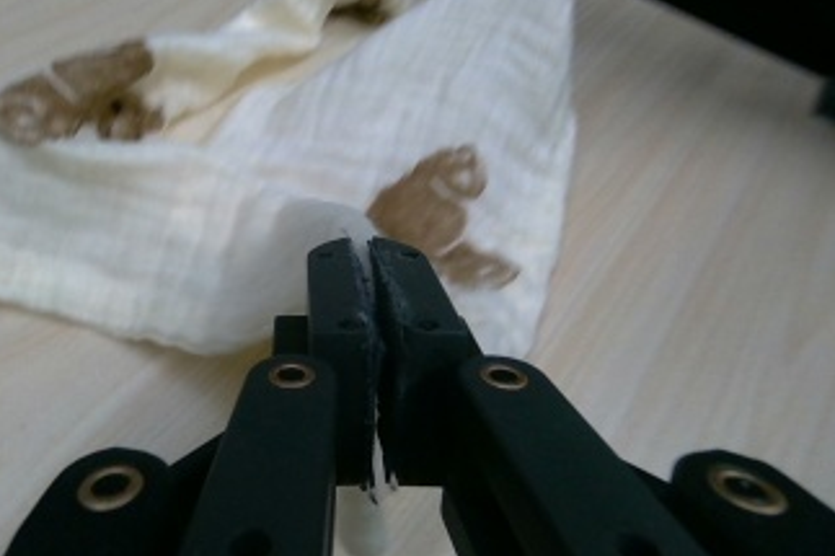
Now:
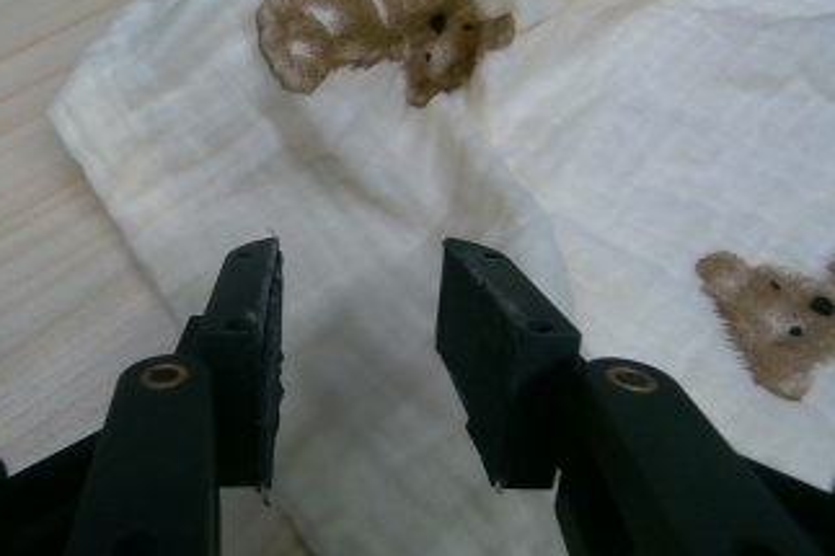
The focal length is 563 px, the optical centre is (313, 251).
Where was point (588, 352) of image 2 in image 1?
hidden
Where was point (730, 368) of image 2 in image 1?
hidden
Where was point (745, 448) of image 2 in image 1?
hidden
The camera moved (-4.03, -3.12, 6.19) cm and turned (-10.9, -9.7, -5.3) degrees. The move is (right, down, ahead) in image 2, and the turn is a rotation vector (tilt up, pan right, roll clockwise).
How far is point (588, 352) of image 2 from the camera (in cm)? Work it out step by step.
In image 1: hidden, so can't triangulate
Estimated depth ≈ 12.6 cm
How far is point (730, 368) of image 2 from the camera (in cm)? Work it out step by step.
In image 1: hidden, so can't triangulate
Estimated depth ≈ 12.4 cm
